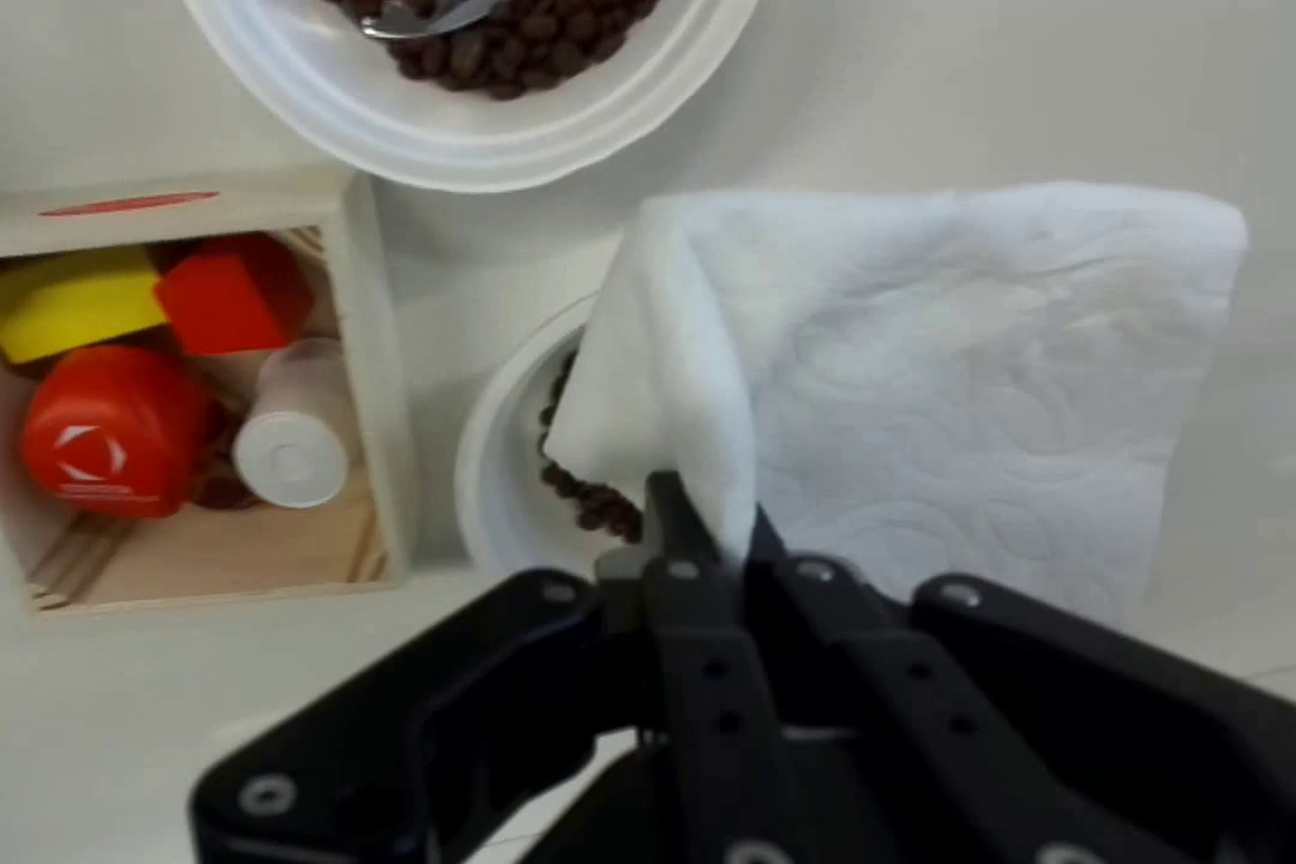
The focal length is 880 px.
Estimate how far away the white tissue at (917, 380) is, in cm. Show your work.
Actual size ≈ 12.1 cm
Opposite edges: (583, 342), (1187, 411)
Size in the image = √((1187 − 583)² + (411 − 342)²) = 608 px
Distance = focal length × actual size ÷ size in the image = 880 × 12.1 ÷ 608 = 17.5 cm
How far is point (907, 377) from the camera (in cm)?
17.2
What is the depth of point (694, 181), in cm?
29.5
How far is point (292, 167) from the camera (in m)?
0.29
